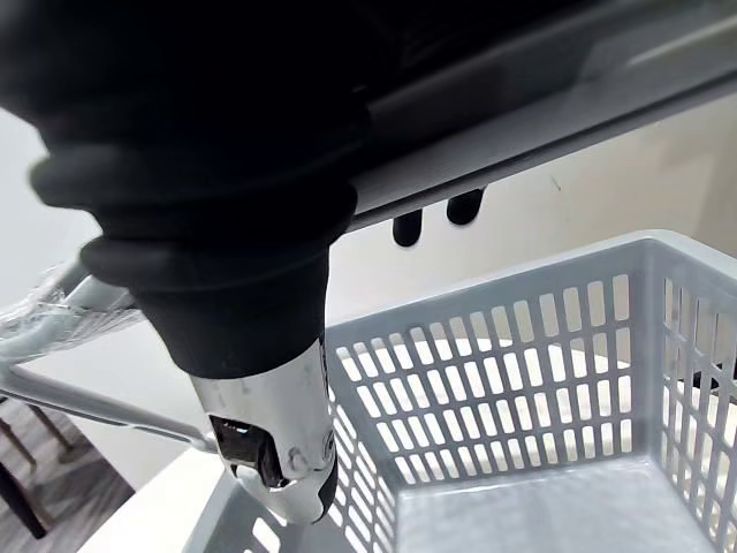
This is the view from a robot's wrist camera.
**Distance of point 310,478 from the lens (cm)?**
Around 8.9 cm

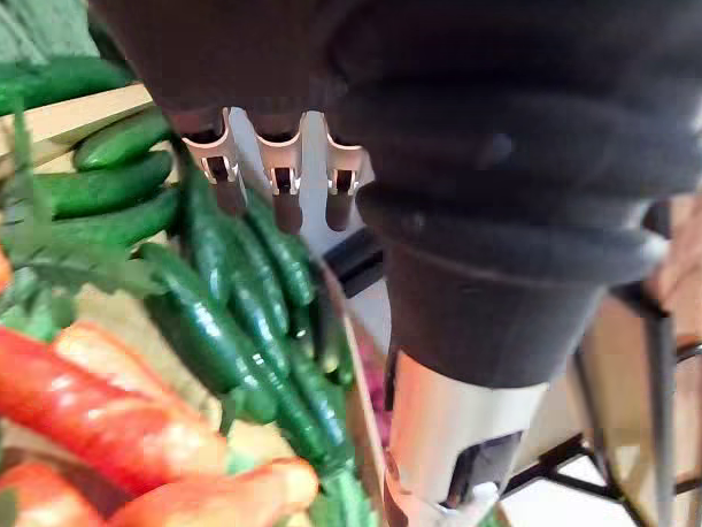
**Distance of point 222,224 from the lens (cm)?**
Around 32.7 cm

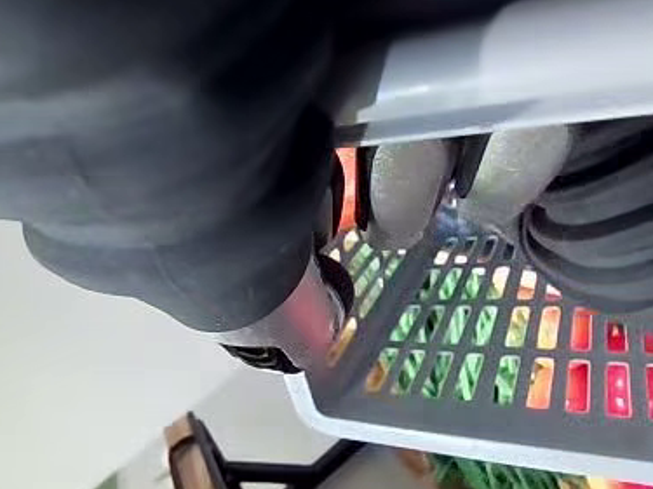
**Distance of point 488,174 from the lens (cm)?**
Around 9.8 cm

